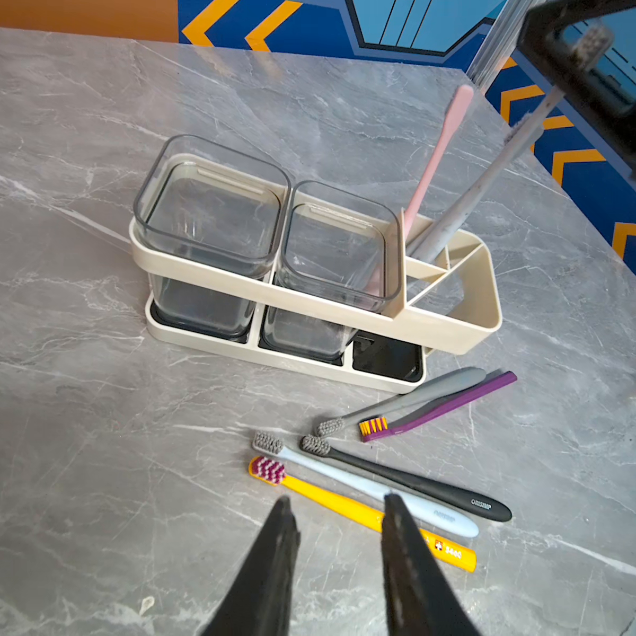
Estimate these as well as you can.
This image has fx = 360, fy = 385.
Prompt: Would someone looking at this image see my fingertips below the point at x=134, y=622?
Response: no

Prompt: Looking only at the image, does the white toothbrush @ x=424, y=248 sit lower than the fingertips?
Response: no

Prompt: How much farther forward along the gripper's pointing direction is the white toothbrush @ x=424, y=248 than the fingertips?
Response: approximately 17.6 cm

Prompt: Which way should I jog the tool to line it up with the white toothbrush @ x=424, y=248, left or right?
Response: right

